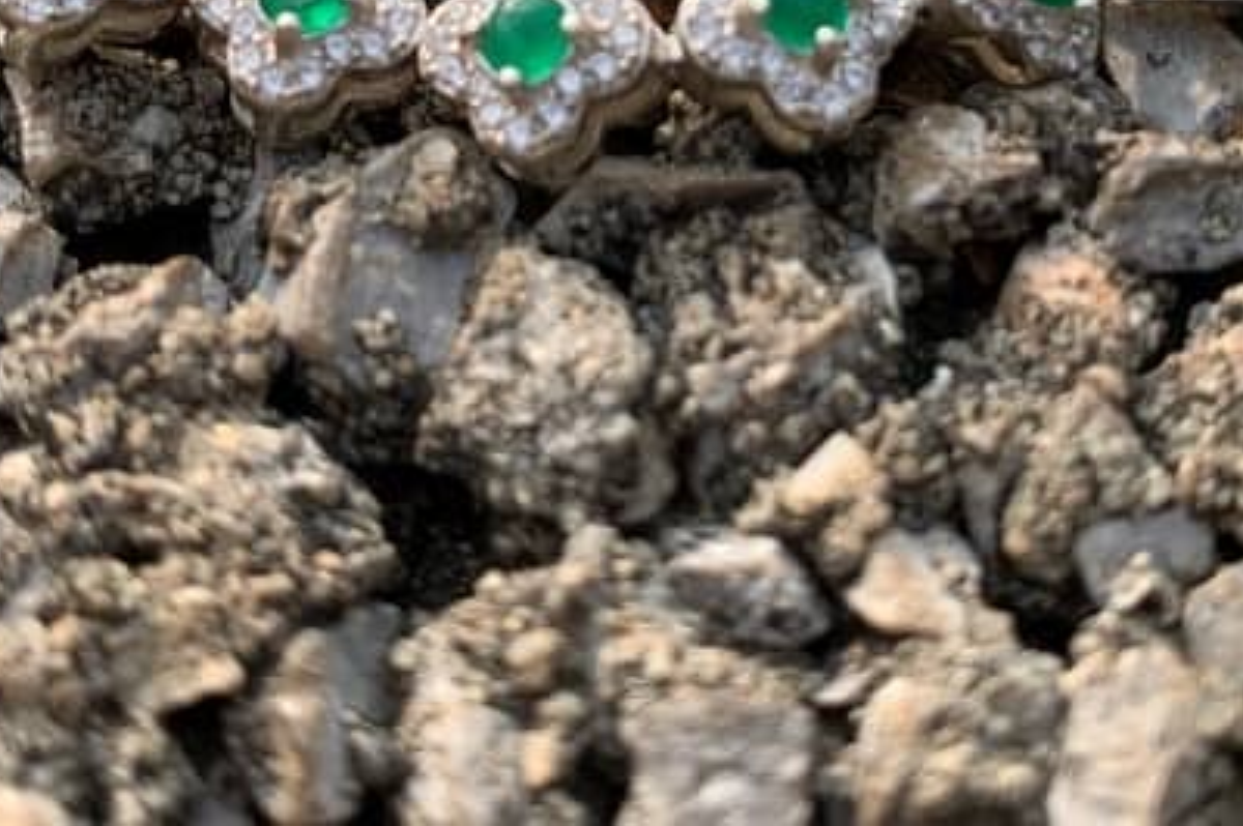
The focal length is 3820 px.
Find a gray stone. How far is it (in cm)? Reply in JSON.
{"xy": [386, 274], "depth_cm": 14.0}
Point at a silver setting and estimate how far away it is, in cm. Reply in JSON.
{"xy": [775, 66], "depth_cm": 14.1}
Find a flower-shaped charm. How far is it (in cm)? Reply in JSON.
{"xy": [542, 57], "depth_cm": 14.2}
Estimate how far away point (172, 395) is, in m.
0.136
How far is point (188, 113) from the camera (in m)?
0.147
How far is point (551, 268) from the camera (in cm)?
13.9
